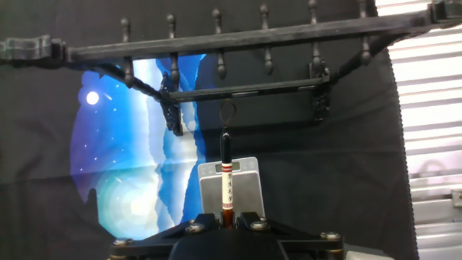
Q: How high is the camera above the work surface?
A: The camera is at 22.9 in.
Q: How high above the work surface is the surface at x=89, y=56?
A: It's 13.7 in up.
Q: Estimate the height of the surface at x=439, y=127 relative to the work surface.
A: Its height is 0.0 in.
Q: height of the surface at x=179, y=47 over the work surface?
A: It's 13.7 in up.
